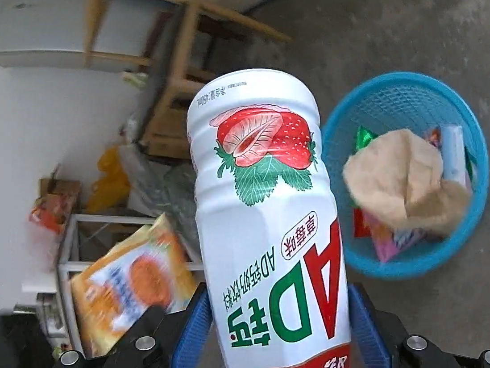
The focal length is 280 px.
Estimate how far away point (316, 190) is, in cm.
10.5
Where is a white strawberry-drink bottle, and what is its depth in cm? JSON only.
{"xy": [270, 241], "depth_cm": 9.4}
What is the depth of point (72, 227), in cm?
117.2
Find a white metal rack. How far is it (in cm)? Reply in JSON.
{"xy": [69, 249], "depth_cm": 105.1}
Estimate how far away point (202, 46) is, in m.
1.28
